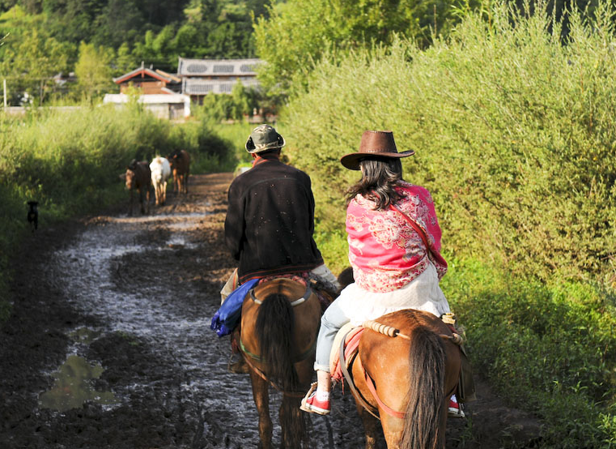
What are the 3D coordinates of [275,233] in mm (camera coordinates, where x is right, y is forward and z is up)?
(-267, 12374, -70)

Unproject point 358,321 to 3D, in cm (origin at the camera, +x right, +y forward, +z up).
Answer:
(33, 961, -62)

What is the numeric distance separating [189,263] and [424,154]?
7624 millimetres

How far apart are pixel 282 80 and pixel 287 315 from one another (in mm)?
44038

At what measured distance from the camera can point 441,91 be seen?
2143 cm

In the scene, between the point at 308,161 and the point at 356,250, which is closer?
the point at 356,250

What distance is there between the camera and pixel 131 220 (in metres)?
42.8

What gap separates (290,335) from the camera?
11.4 meters

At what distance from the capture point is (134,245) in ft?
112

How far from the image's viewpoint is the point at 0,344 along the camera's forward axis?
19388 mm

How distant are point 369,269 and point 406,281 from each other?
0.27 m

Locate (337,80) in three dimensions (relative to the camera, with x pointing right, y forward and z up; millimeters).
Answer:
(670, 33488, 3212)

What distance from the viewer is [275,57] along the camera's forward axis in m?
53.6

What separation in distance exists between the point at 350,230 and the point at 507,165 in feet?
32.0

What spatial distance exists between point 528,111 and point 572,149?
50.6 inches

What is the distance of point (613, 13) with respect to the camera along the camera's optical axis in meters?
17.7

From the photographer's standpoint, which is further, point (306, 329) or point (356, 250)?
point (306, 329)

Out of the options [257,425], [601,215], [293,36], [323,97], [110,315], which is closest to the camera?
[257,425]

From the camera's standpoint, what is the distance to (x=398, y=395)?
8.54 metres

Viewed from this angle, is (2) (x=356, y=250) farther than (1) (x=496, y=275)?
No

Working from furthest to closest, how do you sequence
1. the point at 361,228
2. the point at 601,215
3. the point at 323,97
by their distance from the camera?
the point at 323,97
the point at 601,215
the point at 361,228

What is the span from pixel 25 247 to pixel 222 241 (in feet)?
15.9

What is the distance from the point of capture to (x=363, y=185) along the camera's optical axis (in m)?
9.46
